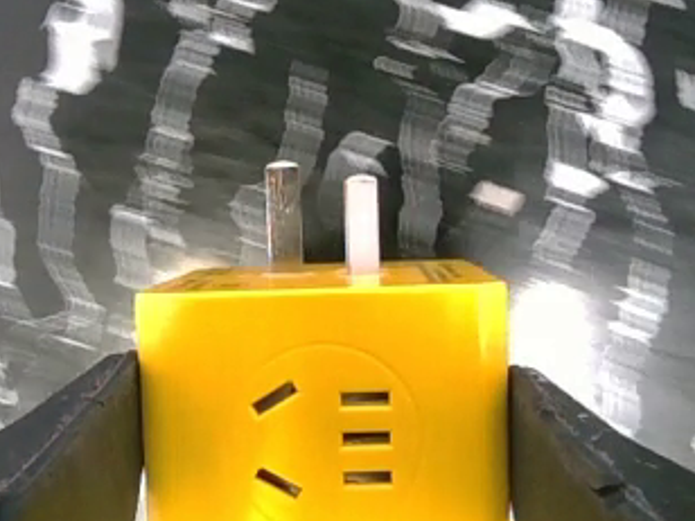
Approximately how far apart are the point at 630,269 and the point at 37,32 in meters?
0.175

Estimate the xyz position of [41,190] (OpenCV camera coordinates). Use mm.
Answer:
(-85, -19, 245)

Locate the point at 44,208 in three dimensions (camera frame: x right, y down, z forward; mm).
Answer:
(-85, -14, 245)

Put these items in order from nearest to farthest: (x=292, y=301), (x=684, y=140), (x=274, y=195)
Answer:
(x=292, y=301) < (x=274, y=195) < (x=684, y=140)

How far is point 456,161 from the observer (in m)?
0.237

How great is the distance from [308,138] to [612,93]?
82mm

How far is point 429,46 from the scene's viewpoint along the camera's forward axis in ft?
0.778

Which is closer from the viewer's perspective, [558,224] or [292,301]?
[292,301]

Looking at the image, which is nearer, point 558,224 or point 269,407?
point 269,407

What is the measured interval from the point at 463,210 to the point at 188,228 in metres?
0.075

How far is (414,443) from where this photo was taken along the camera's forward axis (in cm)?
13.8

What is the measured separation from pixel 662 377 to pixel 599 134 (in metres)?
0.067

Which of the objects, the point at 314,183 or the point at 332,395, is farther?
the point at 314,183

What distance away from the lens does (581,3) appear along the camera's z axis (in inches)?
9.22

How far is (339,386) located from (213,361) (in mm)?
20

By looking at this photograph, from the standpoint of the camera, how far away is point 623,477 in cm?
9.5

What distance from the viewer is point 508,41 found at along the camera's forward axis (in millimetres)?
236

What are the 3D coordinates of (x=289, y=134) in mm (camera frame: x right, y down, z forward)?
(-16, -34, 240)

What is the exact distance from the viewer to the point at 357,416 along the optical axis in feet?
0.454

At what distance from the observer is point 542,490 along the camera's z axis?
4.82 inches

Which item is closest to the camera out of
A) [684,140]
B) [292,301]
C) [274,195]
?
[292,301]

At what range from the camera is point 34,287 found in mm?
246

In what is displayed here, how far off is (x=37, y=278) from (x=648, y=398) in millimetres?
171
